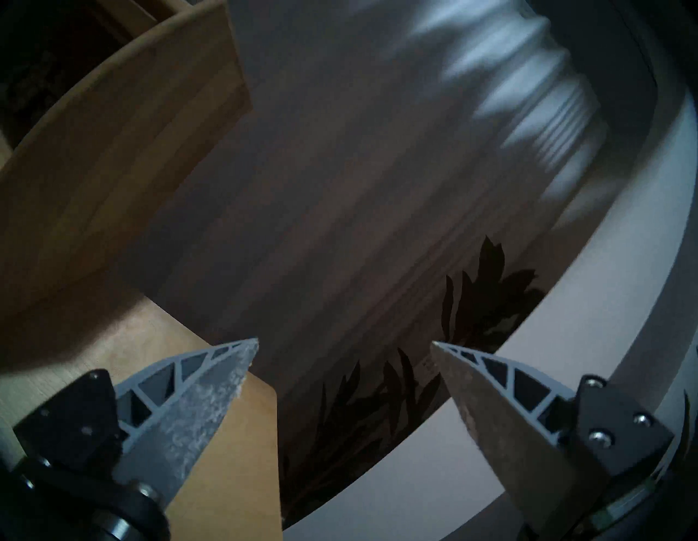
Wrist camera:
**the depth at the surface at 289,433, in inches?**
47.8 inches

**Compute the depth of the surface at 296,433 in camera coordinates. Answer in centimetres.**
122.9 centimetres

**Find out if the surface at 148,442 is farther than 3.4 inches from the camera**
Nope

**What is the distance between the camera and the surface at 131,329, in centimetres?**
37.0 centimetres

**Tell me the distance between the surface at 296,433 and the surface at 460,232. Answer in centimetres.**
124.8 centimetres

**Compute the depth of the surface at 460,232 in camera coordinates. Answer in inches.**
47.9 inches

